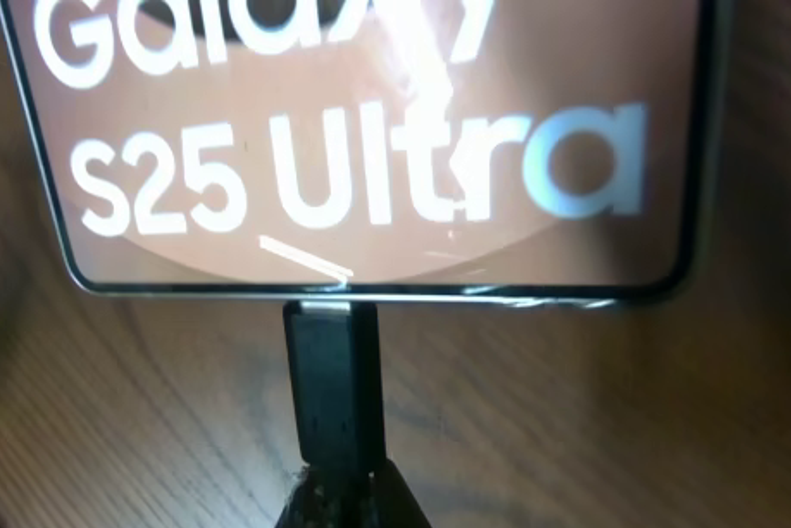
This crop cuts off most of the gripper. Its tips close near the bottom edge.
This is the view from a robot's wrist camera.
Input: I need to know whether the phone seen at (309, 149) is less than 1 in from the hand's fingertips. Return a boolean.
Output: false
